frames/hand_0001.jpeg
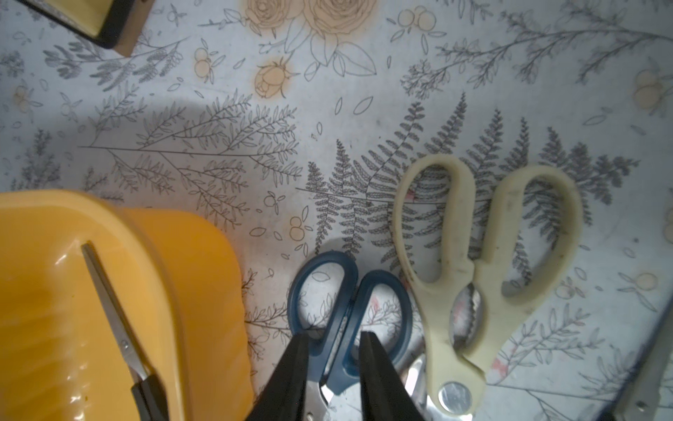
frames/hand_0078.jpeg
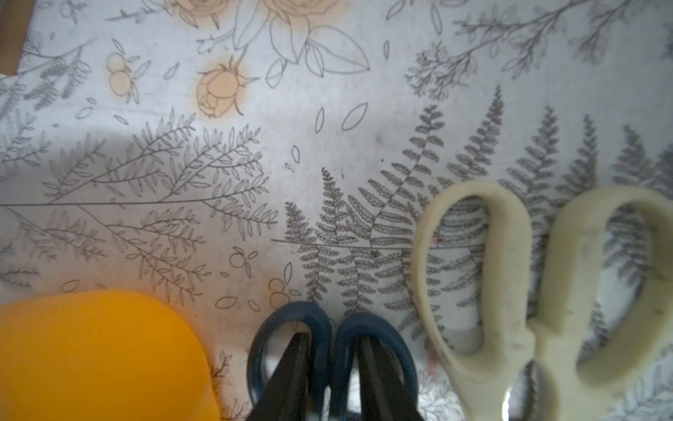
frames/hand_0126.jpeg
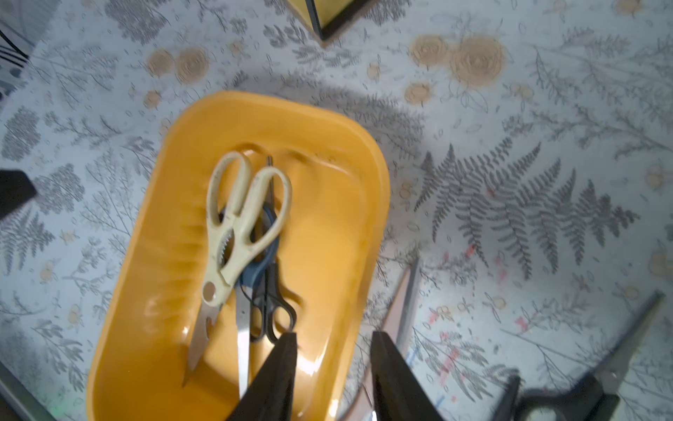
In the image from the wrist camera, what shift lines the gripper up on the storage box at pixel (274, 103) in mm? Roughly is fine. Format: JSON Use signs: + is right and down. {"right_mm": -40, "down_mm": -77}
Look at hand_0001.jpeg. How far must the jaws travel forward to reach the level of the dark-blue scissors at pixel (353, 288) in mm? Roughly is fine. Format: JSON {"result_mm": 34}
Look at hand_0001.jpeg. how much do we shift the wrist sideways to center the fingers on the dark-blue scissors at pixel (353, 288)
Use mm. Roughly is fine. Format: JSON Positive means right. {"right_mm": 10}
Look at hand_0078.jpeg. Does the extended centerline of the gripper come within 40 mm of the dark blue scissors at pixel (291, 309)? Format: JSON {"result": true}
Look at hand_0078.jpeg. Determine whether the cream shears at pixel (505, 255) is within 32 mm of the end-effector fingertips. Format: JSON {"result": false}
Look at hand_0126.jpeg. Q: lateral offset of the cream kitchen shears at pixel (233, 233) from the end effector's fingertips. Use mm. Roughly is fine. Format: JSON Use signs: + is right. {"right_mm": -86}
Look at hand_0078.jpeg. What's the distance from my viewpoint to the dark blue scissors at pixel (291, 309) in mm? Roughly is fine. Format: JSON {"result_mm": 94}
